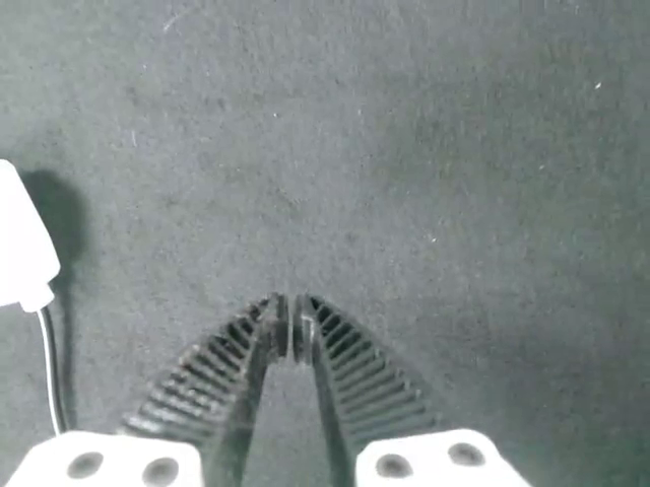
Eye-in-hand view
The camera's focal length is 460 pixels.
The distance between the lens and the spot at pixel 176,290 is 18.8cm.
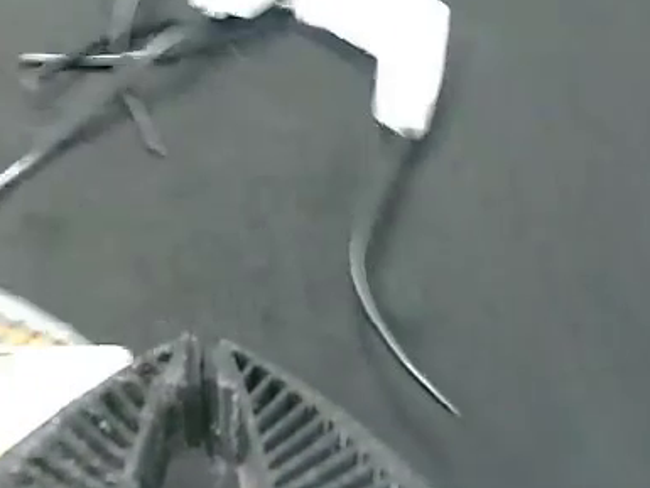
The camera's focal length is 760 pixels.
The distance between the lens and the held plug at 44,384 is 14.6cm.
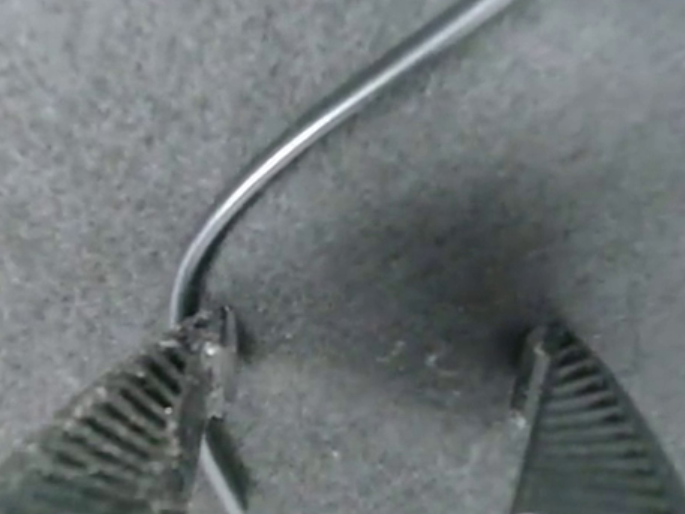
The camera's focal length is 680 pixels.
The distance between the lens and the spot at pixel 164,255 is 10.9cm.
